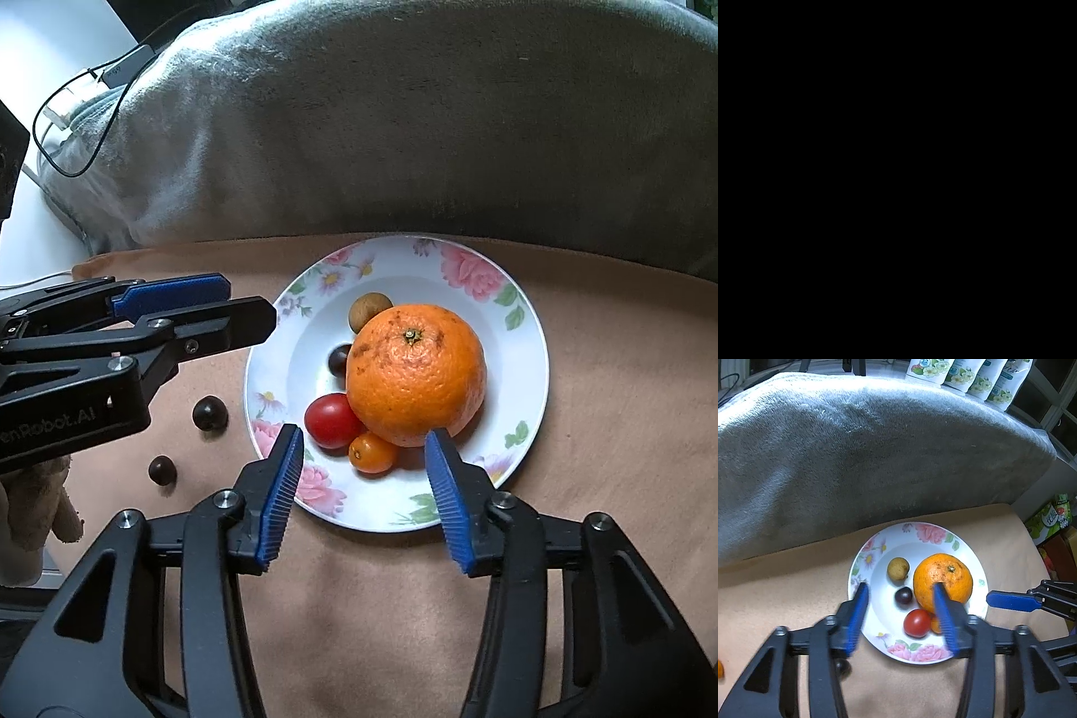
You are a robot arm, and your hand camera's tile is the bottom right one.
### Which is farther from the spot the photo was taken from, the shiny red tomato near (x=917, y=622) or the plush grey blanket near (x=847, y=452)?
the shiny red tomato

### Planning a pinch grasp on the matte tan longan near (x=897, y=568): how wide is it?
1.0 in

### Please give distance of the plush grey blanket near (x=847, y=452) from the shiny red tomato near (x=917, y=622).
6.8 in

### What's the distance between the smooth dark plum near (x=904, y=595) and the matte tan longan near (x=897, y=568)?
1.3 in

